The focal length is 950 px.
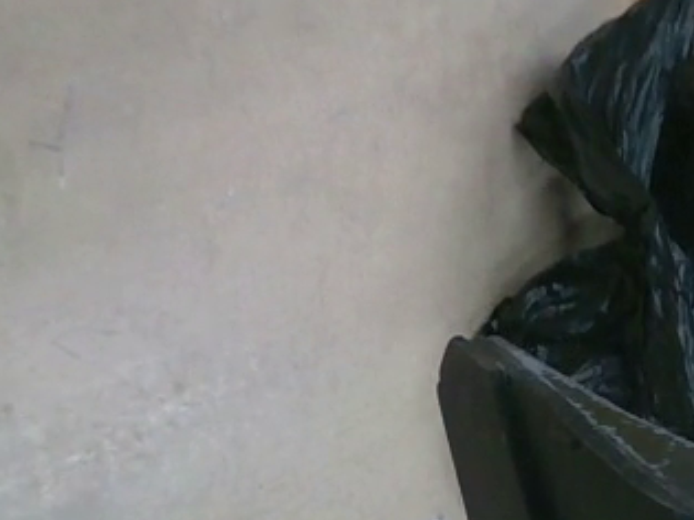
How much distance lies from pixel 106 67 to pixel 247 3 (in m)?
0.06

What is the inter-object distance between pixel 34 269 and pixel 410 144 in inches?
5.77

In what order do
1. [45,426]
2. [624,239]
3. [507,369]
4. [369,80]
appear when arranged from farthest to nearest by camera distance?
[624,239]
[369,80]
[45,426]
[507,369]

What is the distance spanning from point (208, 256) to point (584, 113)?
0.14m

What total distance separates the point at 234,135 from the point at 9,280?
0.09 meters

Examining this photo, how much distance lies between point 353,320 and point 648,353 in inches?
3.80

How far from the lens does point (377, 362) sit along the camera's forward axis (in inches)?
13.60

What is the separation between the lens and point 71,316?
274mm

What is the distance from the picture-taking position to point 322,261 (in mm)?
328

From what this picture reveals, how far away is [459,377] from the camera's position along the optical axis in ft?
0.48

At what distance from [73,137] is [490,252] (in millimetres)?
174

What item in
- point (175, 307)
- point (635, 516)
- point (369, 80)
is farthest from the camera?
point (369, 80)

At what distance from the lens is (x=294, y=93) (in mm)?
316

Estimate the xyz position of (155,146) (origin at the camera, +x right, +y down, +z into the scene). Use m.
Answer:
(-0.060, -0.035, 0.287)

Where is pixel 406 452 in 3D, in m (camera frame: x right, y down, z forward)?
(0.020, 0.070, 0.357)

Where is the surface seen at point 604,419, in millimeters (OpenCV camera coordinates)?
(29, 18, 114)

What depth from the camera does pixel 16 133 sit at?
260mm

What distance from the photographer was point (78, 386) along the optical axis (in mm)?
277

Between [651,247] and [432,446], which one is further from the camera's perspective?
[432,446]

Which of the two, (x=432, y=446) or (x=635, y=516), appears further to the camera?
(x=432, y=446)

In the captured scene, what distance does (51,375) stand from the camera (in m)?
0.27

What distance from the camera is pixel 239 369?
1.020 ft

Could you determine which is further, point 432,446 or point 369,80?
point 432,446
